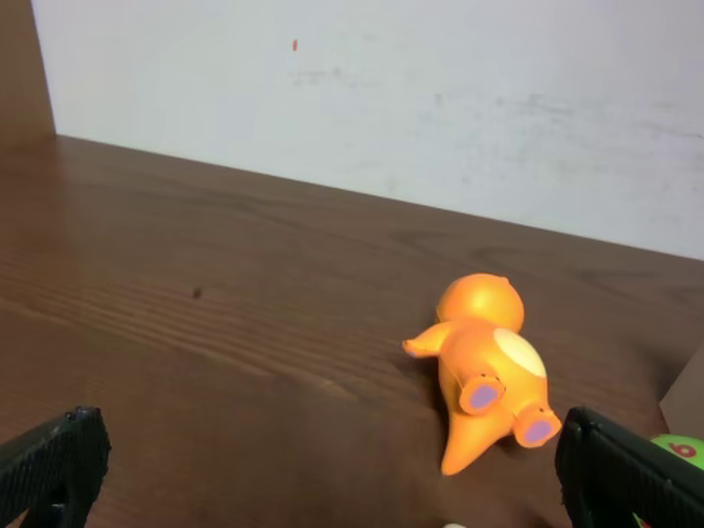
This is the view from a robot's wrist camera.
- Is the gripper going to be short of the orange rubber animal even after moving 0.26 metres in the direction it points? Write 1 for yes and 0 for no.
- 0
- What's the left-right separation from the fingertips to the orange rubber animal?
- Right by 0.095 metres.
